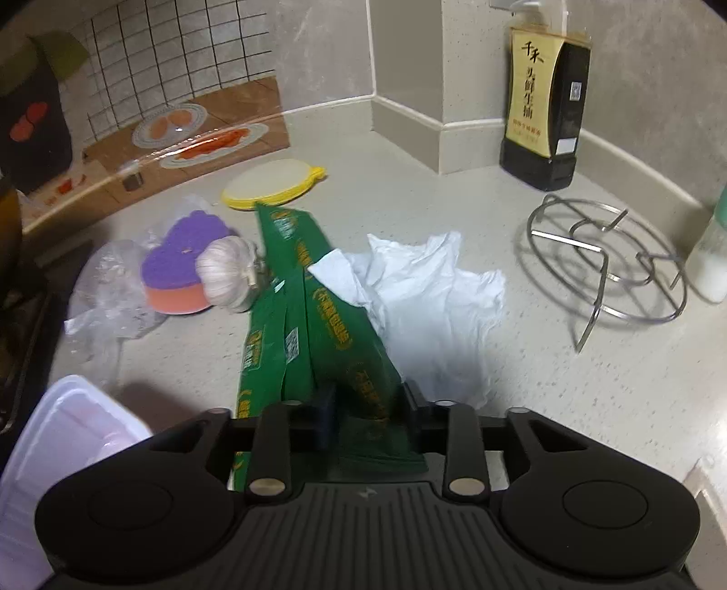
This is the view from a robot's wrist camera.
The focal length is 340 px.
Find the distance between the crumpled white tissue and the camera. Measure in inches. Use a full sentence.

The camera sees the crumpled white tissue at a depth of 8.7 in.

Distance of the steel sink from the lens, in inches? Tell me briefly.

No steel sink in view, so I can't say.

